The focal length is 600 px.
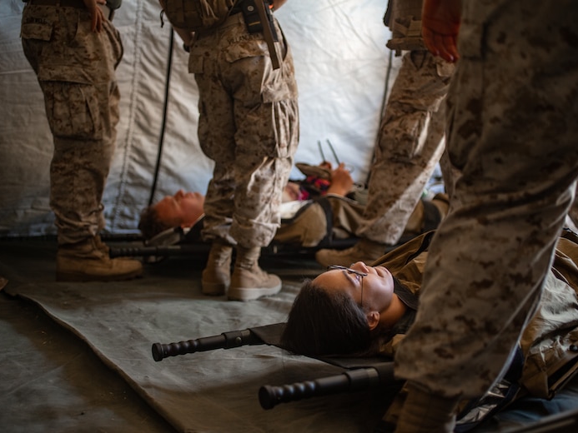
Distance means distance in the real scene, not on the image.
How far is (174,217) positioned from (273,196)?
850 mm

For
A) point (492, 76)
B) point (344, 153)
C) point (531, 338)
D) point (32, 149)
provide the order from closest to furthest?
point (492, 76) < point (531, 338) < point (32, 149) < point (344, 153)

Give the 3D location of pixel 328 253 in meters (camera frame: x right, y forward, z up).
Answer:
(0.18, 2.79, -0.17)

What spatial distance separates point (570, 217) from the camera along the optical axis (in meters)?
2.35

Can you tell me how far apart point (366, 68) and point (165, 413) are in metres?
3.03

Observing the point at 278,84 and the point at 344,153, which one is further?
the point at 344,153

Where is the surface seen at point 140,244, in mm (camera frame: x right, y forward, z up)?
(-855, 3451, -161)

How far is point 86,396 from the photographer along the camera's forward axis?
1.42 meters

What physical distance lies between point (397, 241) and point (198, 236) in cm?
94

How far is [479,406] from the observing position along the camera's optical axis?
1.19 m

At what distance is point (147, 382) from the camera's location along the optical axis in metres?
1.45

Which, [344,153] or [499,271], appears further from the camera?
[344,153]

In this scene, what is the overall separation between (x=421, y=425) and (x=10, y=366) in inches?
45.0

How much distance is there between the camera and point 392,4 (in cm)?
242

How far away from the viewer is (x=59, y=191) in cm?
248

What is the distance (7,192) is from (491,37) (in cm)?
290

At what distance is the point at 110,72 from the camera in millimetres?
2426

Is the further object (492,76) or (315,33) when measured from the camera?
(315,33)

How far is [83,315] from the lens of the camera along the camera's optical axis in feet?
6.67

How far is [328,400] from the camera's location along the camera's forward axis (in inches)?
54.0

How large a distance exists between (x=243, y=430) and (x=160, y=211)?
6.30ft

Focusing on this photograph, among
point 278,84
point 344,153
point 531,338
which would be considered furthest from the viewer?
point 344,153

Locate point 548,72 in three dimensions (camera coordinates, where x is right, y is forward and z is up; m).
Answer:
(0.36, 0.82, 0.20)
